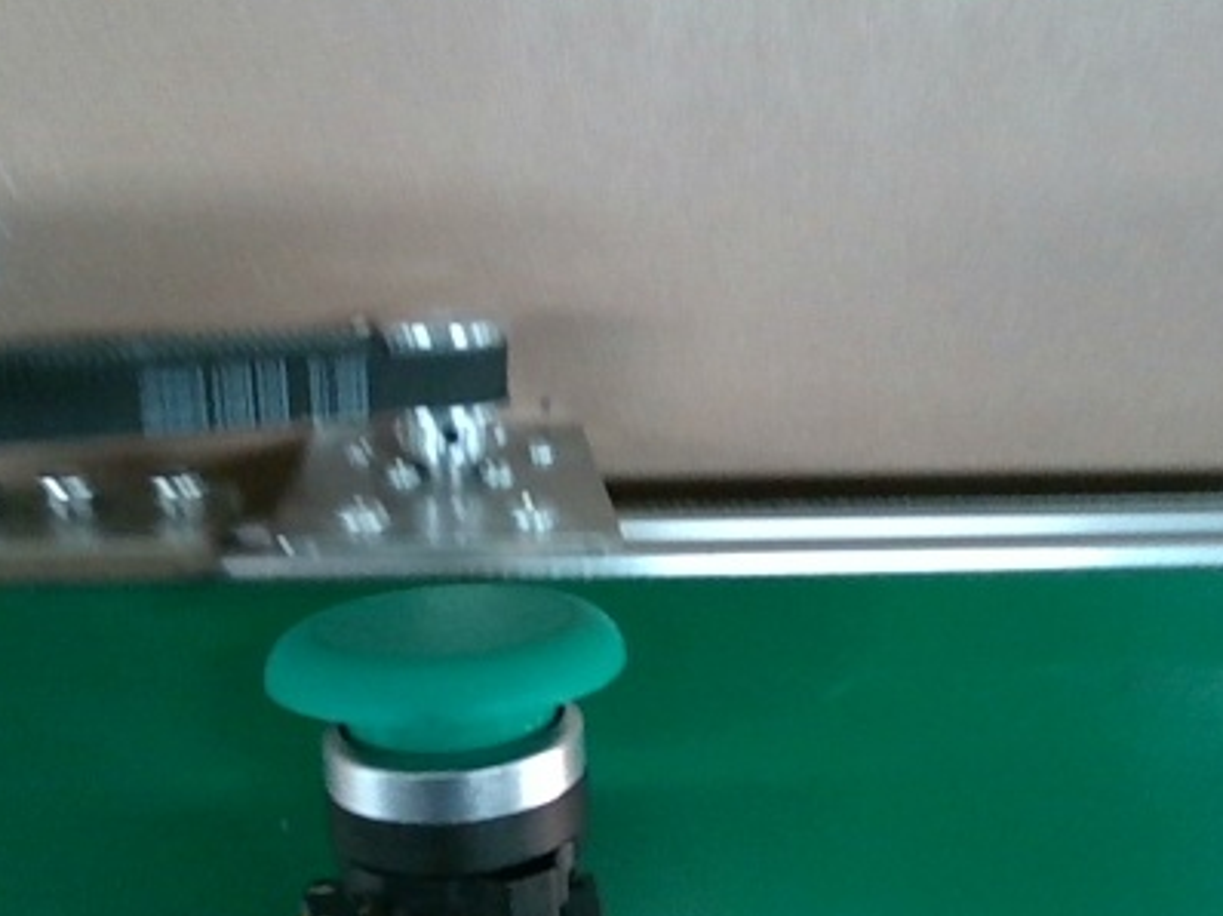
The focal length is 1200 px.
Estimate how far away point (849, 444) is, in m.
0.237
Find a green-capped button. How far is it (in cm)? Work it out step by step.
Location: (434, 668)
Edge pixels: (265, 670), (619, 670)
Apparent span = 619 - 265 = 354 px
Actual span ≈ 3.8 cm
Distance = focal length * actual span / apparent span = 1200 * 3.8 / 354 = 12.9 cm
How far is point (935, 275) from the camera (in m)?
0.226
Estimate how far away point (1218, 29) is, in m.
0.215
